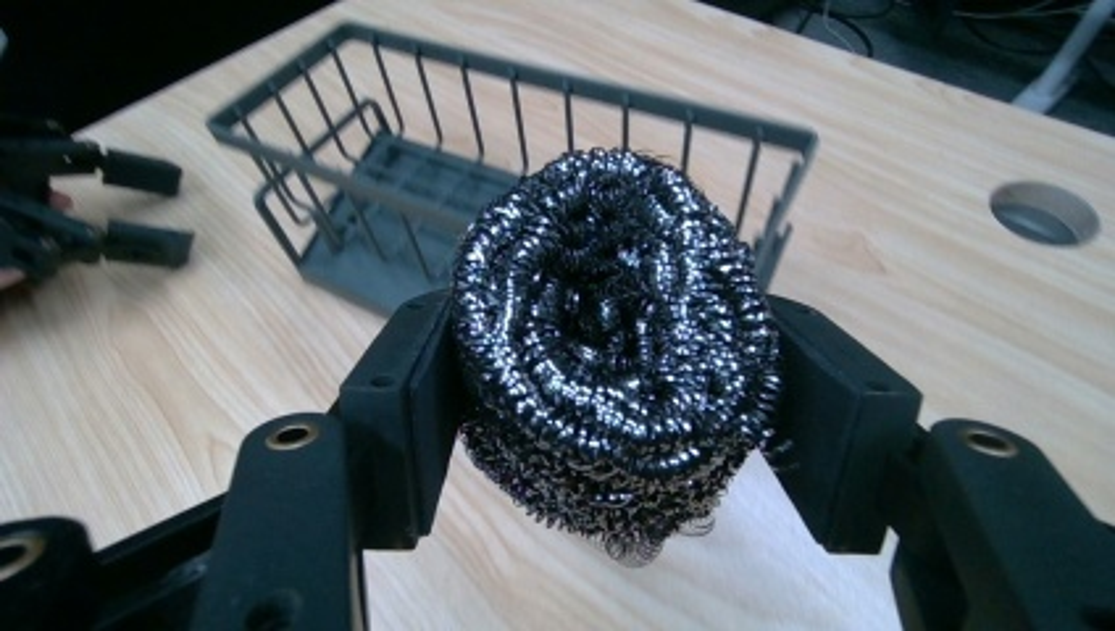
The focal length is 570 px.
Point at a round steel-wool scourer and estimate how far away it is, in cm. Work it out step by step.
Position in the image: (614, 327)
Edge pixels: (479, 218), (732, 471)
Apparent size = sqrt((732 - 479)^2 + (471 - 218)^2) = 358 px
Physical size ≈ 5.3 cm
Distance = focal length * physical size / apparent size = 570 * 5.3 / 358 = 8.4 cm
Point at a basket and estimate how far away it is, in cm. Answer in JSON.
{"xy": [393, 164], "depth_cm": 31.5}
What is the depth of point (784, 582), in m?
0.210
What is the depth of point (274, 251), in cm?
33.9
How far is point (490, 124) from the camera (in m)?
0.392
